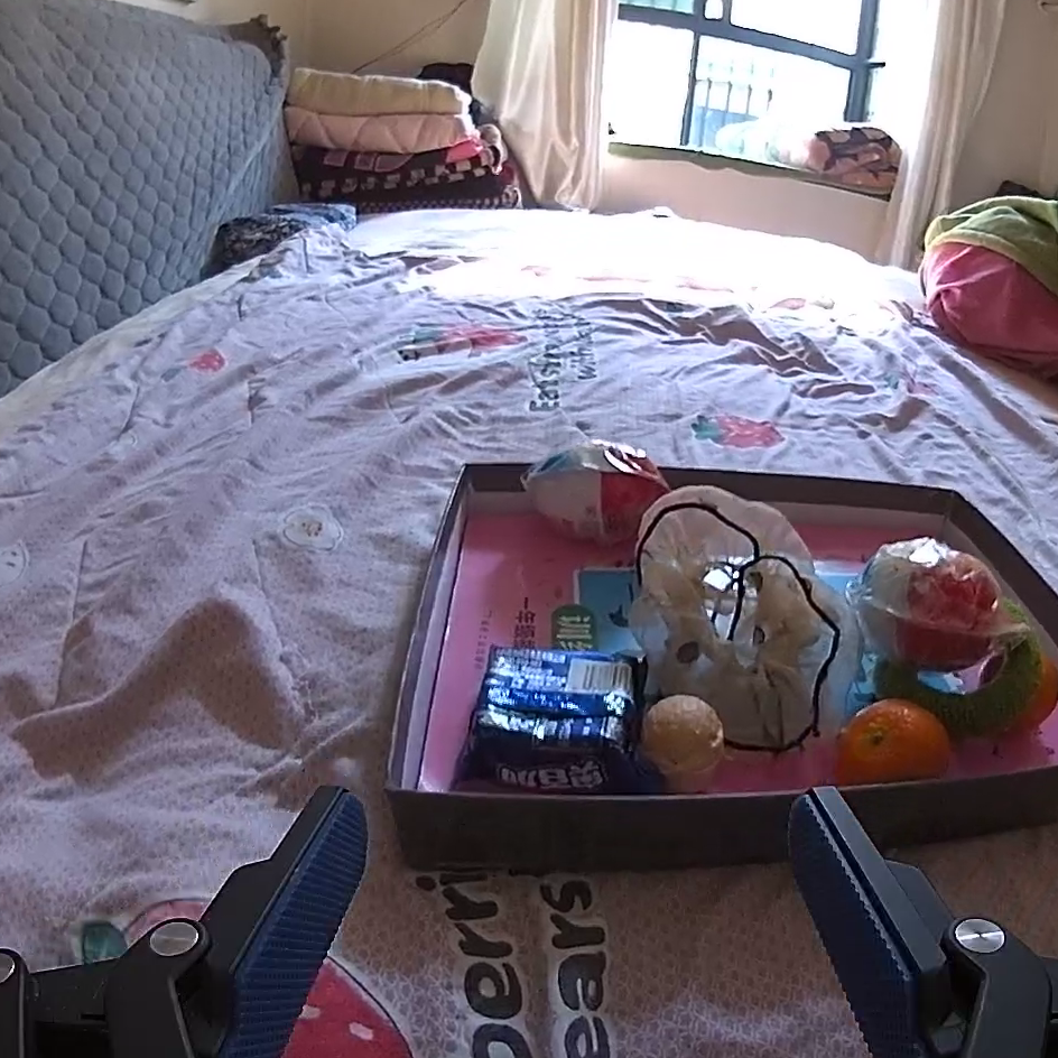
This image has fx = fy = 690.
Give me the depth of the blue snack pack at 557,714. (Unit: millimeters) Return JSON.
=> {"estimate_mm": 223}
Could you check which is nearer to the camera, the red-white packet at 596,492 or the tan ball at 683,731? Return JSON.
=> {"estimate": "tan ball"}
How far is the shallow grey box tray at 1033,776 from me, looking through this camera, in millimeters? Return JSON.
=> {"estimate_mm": 204}
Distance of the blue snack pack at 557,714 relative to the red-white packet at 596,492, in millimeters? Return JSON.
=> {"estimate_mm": 144}
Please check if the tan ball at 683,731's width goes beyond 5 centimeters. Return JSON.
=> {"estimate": false}
